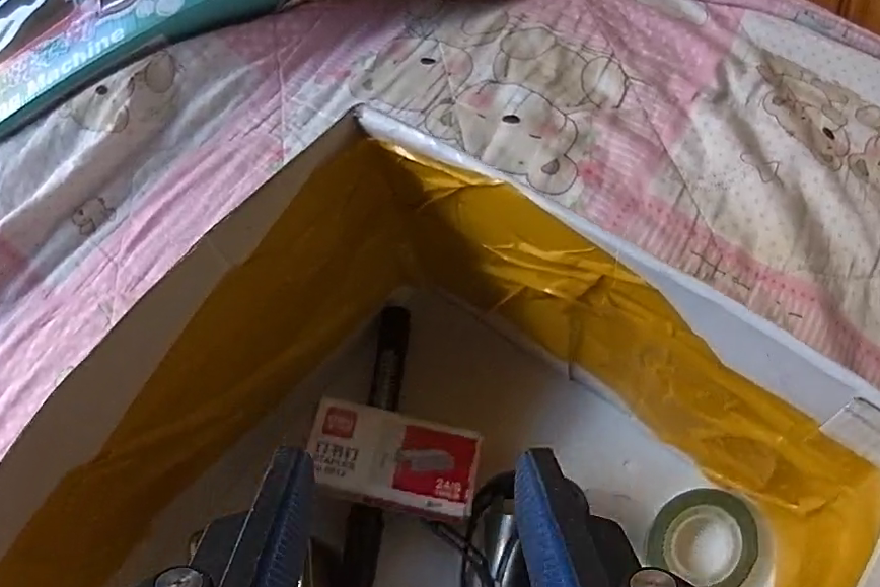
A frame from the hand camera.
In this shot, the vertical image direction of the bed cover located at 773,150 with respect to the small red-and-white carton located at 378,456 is up.
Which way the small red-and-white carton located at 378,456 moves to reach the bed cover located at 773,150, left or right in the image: right.
